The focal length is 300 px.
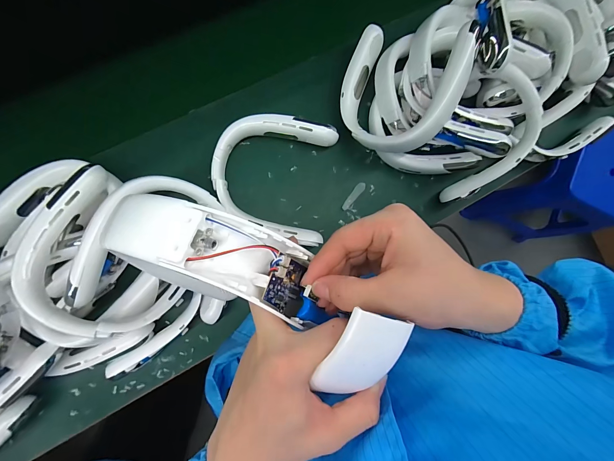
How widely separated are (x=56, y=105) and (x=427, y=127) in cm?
88.3

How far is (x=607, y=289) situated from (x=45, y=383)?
0.70m

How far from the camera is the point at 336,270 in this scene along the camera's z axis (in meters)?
0.21

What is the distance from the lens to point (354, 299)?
17.3 cm

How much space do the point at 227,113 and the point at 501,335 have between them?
20.51 inches

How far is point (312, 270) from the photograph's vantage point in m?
0.19

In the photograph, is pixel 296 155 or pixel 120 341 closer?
pixel 120 341

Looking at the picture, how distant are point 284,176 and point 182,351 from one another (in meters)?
0.35

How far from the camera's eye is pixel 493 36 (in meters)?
0.43

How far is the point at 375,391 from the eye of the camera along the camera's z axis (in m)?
0.19

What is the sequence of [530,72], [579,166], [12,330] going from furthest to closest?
1. [579,166]
2. [530,72]
3. [12,330]

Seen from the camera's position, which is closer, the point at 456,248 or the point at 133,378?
the point at 133,378

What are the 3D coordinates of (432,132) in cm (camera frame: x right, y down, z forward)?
(19.5, -15.2, 45.8)

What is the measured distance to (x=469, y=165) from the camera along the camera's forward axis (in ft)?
1.82

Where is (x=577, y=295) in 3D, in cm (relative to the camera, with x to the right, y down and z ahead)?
(18.1, 4.4, 19.7)

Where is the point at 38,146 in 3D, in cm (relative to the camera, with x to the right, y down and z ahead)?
(-70.2, -21.9, 77.0)

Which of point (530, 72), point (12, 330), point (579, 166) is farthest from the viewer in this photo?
point (579, 166)

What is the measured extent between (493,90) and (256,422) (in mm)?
607

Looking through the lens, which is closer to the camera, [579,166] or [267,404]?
[267,404]

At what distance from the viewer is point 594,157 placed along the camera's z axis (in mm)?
1008

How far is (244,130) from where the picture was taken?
0.49 m

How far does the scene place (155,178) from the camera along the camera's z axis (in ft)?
1.36

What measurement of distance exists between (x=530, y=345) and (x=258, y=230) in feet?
0.61
